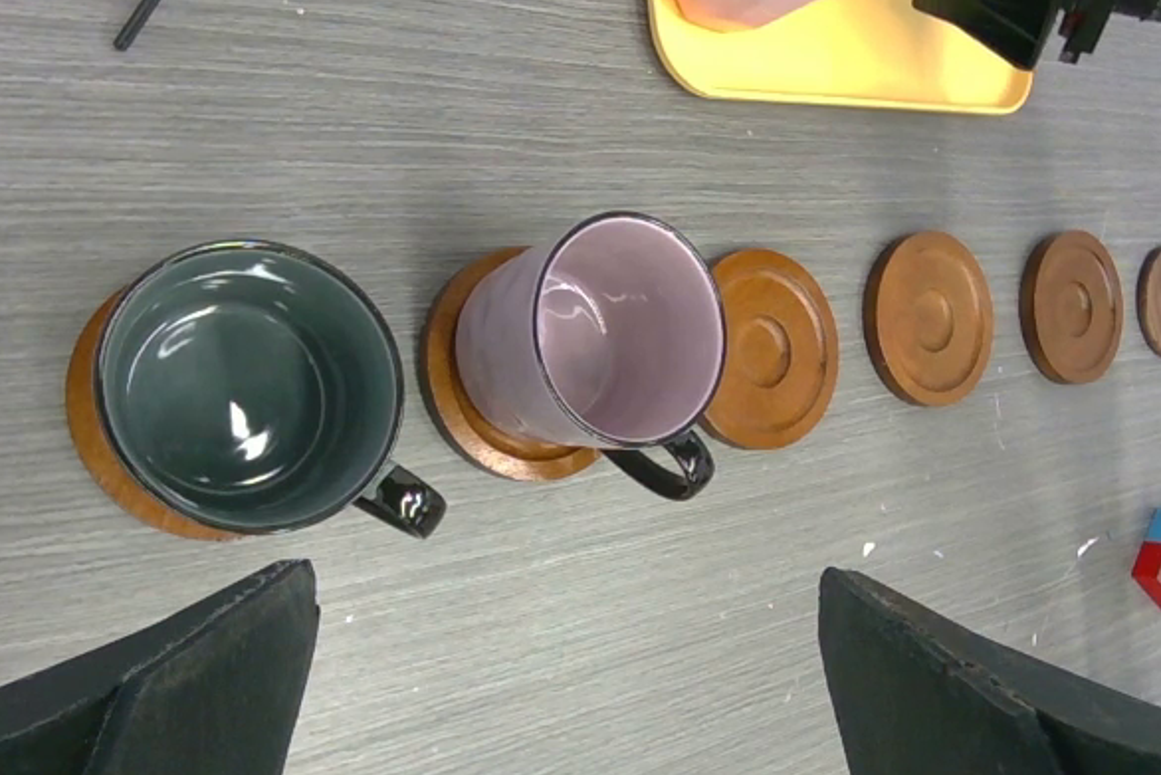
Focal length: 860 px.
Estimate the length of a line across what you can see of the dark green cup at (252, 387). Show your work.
Physical size ≈ 8.9 cm
Endpoints: (94, 384), (403, 390)
Size in pixels = √((403 - 94)² + (390 - 384)²) = 309 px
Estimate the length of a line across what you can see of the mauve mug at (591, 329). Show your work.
Physical size ≈ 10.4 cm
Endpoints: (481, 283), (717, 382)
Size in pixels = √((717 - 481)² + (382 - 283)²) = 256 px
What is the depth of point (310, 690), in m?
0.363
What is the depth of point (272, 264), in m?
0.270
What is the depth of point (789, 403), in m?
0.478
